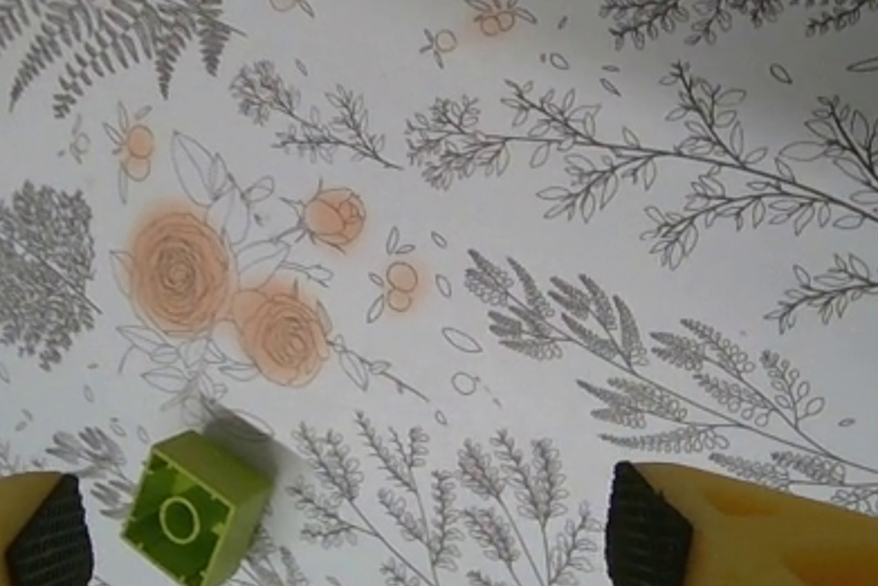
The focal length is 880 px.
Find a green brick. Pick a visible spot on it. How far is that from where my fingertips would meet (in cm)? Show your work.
Where the fingertips would meet: at (347, 508), depth ≈ 9.3 cm
Green brick: at (203, 499), depth ≈ 24.8 cm
Ahead = object depth - fingertip depth = 24.8 - 9.3 = 15.5 cm
Right of the fingertips ≈ -3.9 cm
Down from the fingertips ≈ 5.7 cm
Distance = √(ahead² + right² + down²) = √(15.5² + (-3.9)² + 5.7²) = 17.0 cm
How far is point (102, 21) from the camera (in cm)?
28.6
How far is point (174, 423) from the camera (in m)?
0.274
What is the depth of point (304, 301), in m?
0.252
